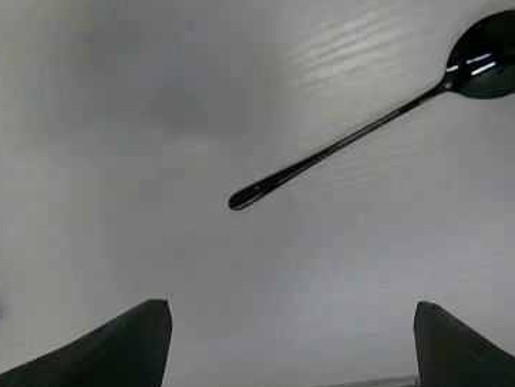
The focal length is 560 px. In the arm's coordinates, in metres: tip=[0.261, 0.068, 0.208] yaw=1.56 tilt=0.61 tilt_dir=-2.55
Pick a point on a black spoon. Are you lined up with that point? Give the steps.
Black spoon: pixel (502, 51)
Spot straight below the gripper: (427, 161)
Error right in the image ≈ 0.034 m
Error up in the image ≈ 0.060 m
Image right, in the arm's axes = (cos(yaw), sin(yaw)) = (cos(1.56), sin(1.56)) = (0.011, 1.000)
Image up, in the arm's axes = (-sin(yaw), cos(yaw)) = (-1.000, 0.011)
Move = error right × image right + error up × image up = 0.034 × (0.011, 1.000) + 0.060 × (-1.000, 0.011) = (-0.060, 0.035) m
Goal = tip + move = (0.261, 0.068) + (-0.060, 0.035) = (0.201, 0.103) m
Distance to move = √((-0.060)² + 0.035²) = 0.069 m
Lined up (within 0.02 m)? 0.069 ≥ 0.02, so no
